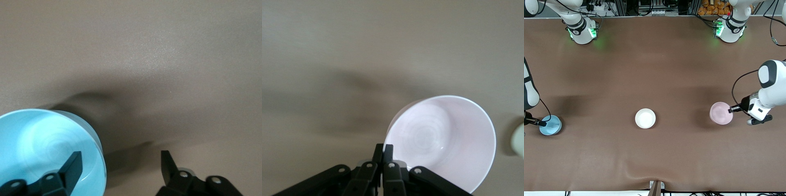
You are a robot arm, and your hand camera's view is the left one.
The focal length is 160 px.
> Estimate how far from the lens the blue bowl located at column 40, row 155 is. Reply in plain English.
From where the picture was taken, the blue bowl located at column 40, row 155 is about 18.3 centimeters away.
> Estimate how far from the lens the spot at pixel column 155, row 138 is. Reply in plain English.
From where the picture was taken, the spot at pixel column 155, row 138 is about 18.4 centimeters away.
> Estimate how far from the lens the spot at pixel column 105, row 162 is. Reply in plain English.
From where the picture was taken, the spot at pixel column 105, row 162 is about 18.7 centimeters away.
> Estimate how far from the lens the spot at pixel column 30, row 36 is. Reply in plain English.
From where the picture was taken, the spot at pixel column 30, row 36 is about 16.7 centimeters away.
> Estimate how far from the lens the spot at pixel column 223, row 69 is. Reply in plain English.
From where the picture was taken, the spot at pixel column 223, row 69 is about 17.4 centimeters away.
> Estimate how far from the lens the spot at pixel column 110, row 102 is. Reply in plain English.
From where the picture was taken, the spot at pixel column 110, row 102 is about 17.8 centimeters away.
